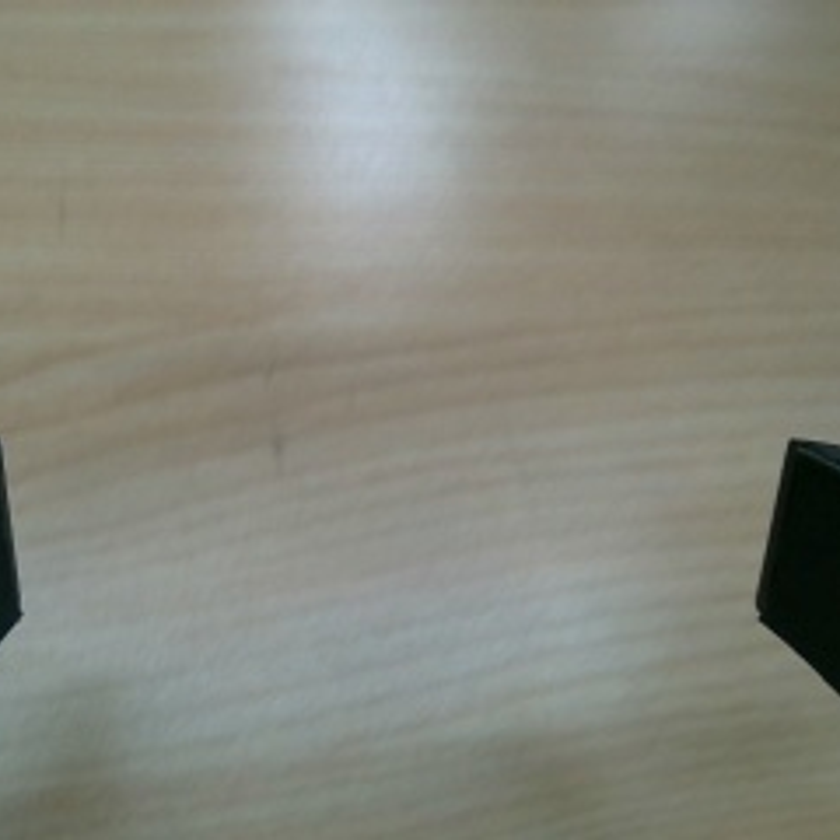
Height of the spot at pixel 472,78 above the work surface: 0.000 meters.
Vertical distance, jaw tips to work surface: 0.026 meters.
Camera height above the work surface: 0.122 meters.
